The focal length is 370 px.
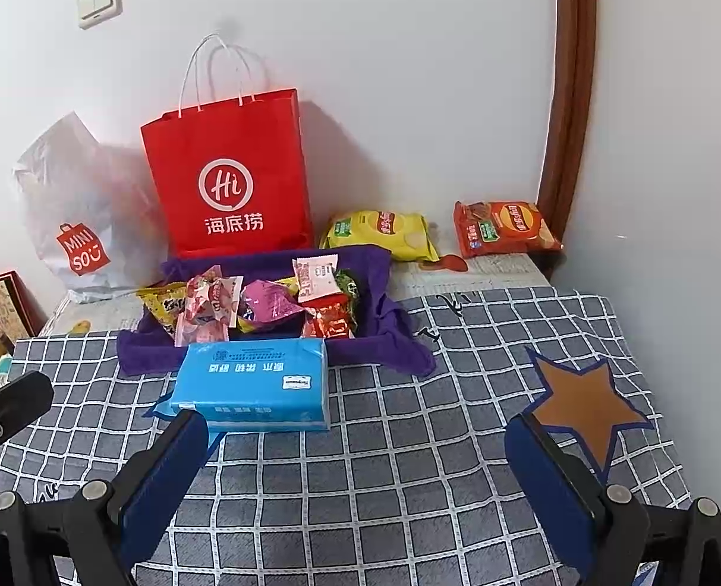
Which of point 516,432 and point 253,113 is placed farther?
point 253,113

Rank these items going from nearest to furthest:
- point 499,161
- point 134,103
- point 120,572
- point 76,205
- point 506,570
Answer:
point 120,572 < point 506,570 < point 76,205 < point 134,103 < point 499,161

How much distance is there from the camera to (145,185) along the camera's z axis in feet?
1.831

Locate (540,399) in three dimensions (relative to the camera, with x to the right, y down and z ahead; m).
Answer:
(0.202, 0.117, 0.361)

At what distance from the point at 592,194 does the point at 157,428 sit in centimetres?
74.6

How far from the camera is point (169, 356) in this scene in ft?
1.303

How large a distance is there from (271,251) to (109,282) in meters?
0.299

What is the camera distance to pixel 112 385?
1.257ft

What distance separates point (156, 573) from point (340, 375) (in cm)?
29.5

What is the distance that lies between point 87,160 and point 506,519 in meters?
0.679

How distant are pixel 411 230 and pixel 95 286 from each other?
1.835 ft

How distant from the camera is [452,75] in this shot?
1.698 feet

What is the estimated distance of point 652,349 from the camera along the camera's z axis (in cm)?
41.3

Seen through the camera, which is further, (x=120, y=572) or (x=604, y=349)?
(x=604, y=349)

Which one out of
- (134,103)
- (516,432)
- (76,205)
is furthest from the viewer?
(134,103)

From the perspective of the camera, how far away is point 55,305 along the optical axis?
69.6cm

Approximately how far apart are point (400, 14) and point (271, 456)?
2.046 feet

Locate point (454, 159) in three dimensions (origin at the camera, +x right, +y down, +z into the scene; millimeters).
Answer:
(168, -241, 615)

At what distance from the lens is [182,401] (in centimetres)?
31.4

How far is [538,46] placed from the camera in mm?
478

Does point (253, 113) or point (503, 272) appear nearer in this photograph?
point (253, 113)

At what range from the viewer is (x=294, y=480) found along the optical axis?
0.305 meters

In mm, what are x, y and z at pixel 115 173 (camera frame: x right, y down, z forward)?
(-386, -194, 464)
